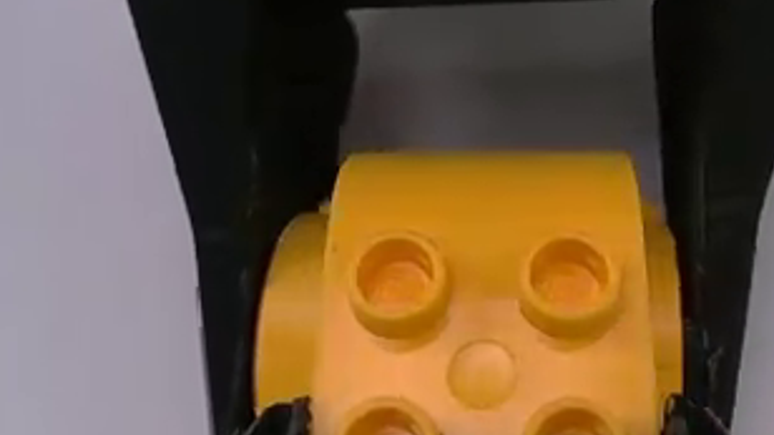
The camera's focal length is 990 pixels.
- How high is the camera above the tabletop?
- It's 15.0 centimetres up.
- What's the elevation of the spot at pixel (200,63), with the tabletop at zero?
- It's 5.6 centimetres up.
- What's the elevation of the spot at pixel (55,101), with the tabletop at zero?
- It's 0.0 centimetres up.
